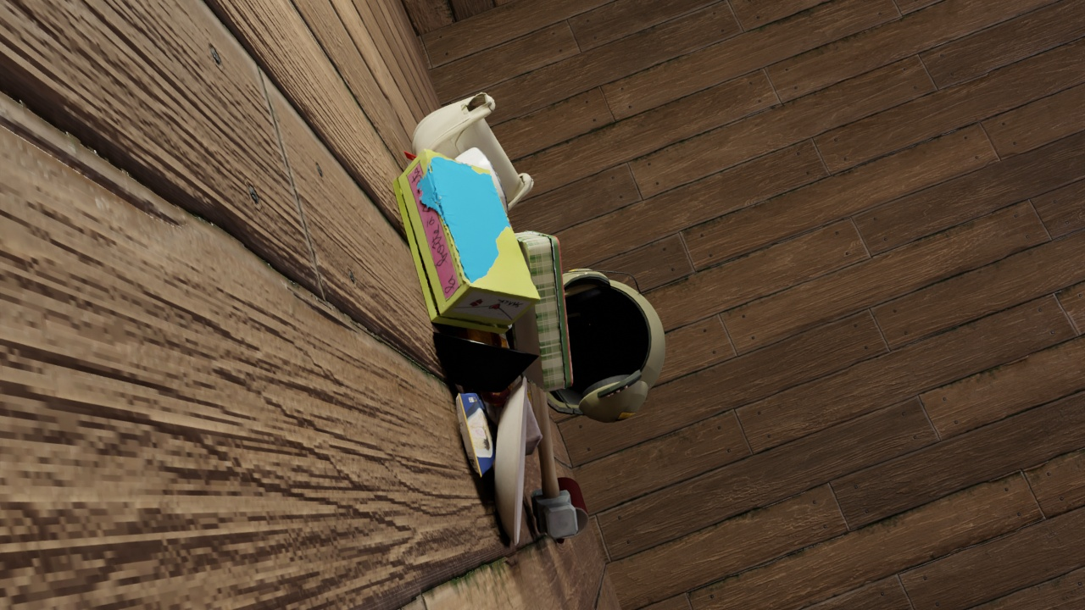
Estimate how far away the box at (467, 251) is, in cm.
97.6
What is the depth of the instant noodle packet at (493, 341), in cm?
102.8
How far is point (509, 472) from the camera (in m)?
0.88
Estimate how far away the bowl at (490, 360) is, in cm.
88.6
